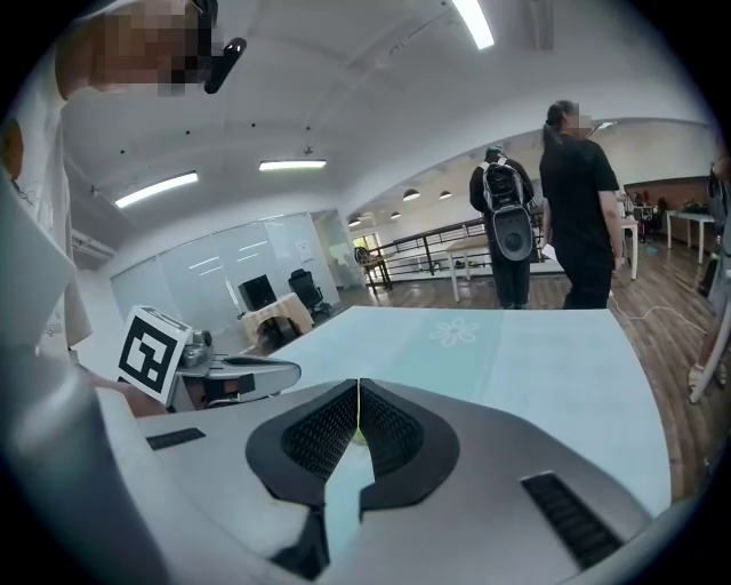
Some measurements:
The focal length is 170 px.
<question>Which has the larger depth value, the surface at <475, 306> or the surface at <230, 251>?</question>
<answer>the surface at <230, 251></answer>
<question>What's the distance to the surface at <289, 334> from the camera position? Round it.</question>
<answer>9ft</answer>
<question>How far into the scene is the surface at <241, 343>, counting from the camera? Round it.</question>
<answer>9ft</answer>
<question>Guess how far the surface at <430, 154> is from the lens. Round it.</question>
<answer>7ft</answer>
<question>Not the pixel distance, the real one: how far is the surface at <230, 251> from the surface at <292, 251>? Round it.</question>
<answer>4ft</answer>
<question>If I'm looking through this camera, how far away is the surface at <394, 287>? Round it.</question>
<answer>12ft</answer>
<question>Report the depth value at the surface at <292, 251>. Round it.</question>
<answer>11ft</answer>
